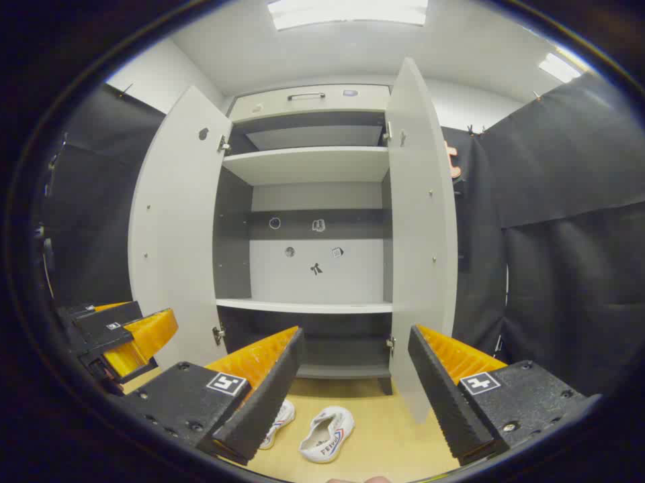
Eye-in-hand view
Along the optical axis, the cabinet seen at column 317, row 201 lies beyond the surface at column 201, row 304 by thirty-four centimetres.
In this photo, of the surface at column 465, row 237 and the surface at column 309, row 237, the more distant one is the surface at column 465, row 237.
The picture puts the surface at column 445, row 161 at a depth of twenty-two centimetres.
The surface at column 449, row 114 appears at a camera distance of one hundred seven centimetres.
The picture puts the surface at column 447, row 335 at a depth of twenty centimetres.
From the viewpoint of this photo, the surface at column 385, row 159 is fifty-seven centimetres away.
